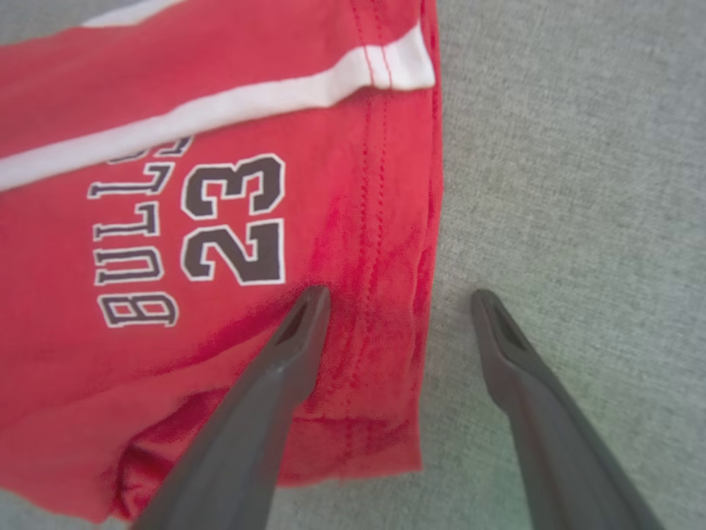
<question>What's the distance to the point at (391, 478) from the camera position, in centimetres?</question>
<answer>around 9.8 cm</answer>
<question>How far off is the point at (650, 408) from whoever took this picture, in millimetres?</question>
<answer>around 84 mm</answer>
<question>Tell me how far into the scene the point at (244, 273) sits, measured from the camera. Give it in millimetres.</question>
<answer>around 99 mm</answer>
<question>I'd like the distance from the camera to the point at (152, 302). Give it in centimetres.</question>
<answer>around 10.5 cm</answer>
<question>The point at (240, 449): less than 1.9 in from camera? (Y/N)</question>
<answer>N</answer>
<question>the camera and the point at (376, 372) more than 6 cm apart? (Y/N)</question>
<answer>Y</answer>
